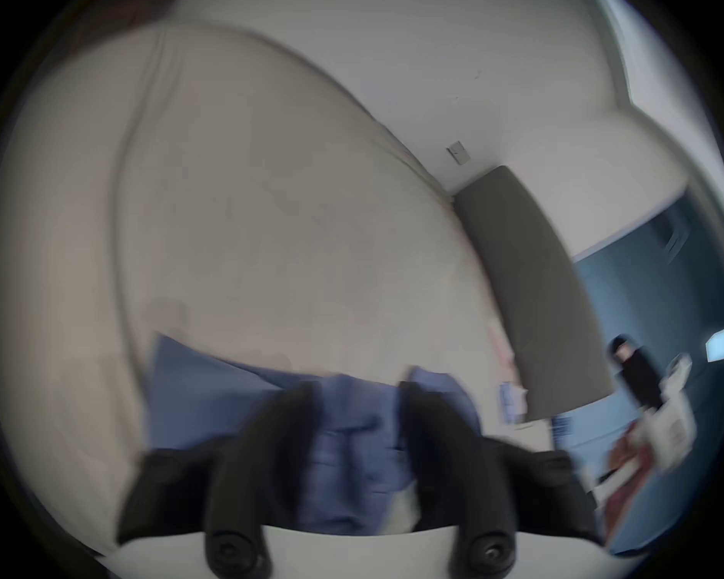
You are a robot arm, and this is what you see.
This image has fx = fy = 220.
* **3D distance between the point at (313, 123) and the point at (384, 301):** 0.48 m.
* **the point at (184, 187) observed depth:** 0.18 m.
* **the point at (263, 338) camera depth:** 0.19 m.
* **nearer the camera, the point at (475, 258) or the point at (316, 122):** The point at (316, 122).
